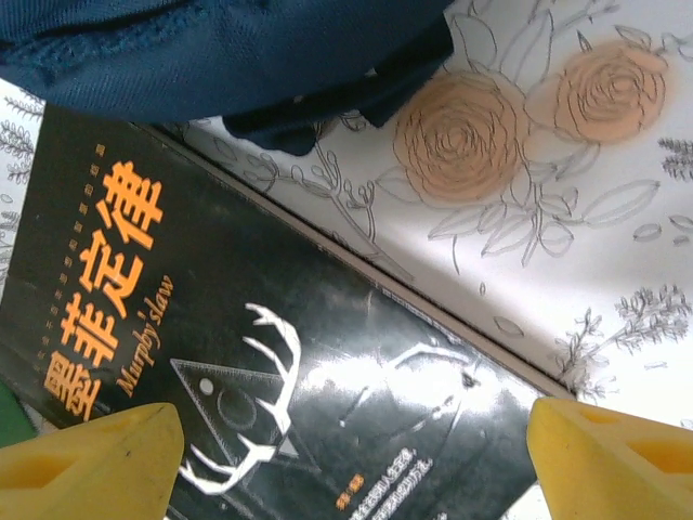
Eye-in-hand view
Q1. Checking: how far is pixel <421, 394> from my camera right now? [centimetres] Just the number.
A1. 13.1

Q2. Find the distance between pixel <576, 376> and the camera. [centimetres] Just the number.
A2. 13.2

Q3. Judging from the image, how far is pixel <421, 394> from pixel <266, 390>? [centimetres] Just the number.
A3. 5.5

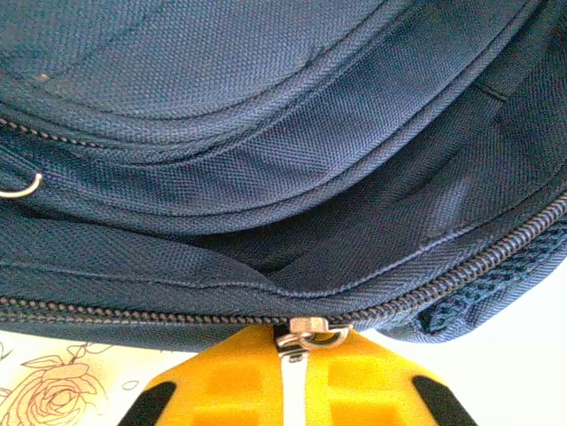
Q4. Checking: how far is pixel <163, 377> from my camera right now? [centimetres] Just the number.
A4. 6.5

Q5. Find the distance between pixel <51, 70> and the camera. [centimetres] Just the number.
A5. 7.0

Q6. Judging from the image, how far is pixel <223, 226> from pixel <51, 70>? [centimetres] Just the number.
A6. 5.2

